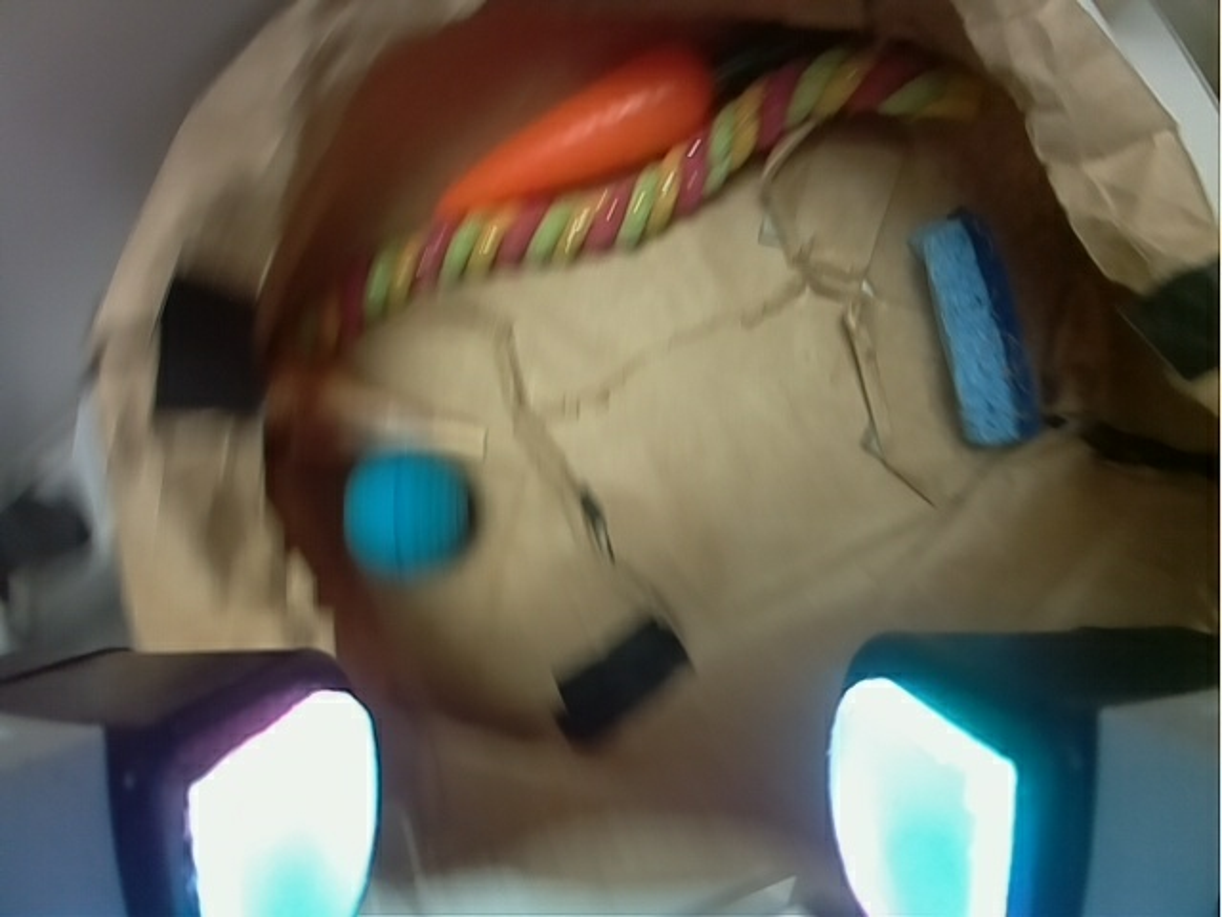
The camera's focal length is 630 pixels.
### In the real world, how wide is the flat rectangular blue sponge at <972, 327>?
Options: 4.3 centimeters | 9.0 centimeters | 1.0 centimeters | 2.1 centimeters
2.1 centimeters

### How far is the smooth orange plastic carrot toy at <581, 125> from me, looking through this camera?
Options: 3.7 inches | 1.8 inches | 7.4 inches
7.4 inches

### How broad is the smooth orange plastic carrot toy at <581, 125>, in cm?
2.5 centimeters

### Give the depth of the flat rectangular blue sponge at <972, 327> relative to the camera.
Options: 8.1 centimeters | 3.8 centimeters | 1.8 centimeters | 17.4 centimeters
17.4 centimeters

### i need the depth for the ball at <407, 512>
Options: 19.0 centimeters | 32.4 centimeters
19.0 centimeters

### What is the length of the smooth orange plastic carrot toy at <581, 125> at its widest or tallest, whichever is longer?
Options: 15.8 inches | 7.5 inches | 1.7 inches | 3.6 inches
3.6 inches

